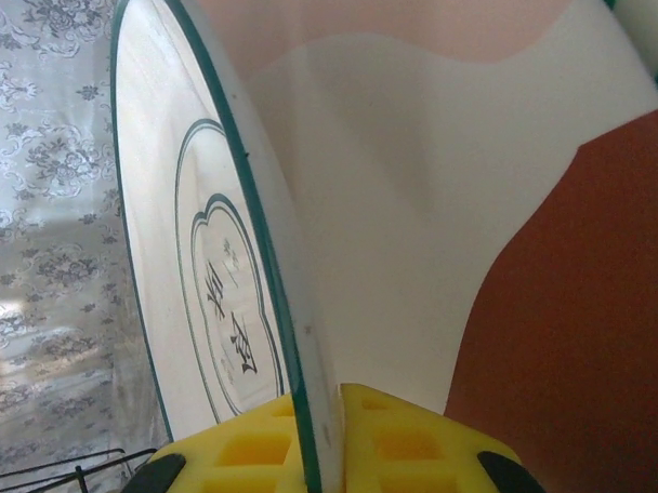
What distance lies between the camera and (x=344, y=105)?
0.128m

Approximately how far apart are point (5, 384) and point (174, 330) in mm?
371

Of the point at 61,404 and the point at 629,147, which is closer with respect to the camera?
the point at 629,147

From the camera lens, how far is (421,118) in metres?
0.105

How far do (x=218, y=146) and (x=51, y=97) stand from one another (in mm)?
258

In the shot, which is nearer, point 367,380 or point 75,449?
point 367,380

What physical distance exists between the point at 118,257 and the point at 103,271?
22 mm

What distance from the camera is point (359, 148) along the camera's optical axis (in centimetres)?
12.5

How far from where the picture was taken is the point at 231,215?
13.1cm

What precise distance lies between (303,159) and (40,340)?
1.385 ft

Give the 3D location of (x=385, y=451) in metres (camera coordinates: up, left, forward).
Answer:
(-0.033, -0.009, 0.068)

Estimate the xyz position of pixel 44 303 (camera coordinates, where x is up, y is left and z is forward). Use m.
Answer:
(-0.055, 0.276, 0.405)

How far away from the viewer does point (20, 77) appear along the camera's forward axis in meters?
0.284

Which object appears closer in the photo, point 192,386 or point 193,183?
point 193,183

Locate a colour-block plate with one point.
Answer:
(411, 204)

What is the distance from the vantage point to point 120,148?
0.184m

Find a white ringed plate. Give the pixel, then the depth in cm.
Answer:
(196, 260), 16.8 cm

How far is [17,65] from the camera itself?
279mm

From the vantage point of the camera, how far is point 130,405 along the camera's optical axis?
42.7 centimetres
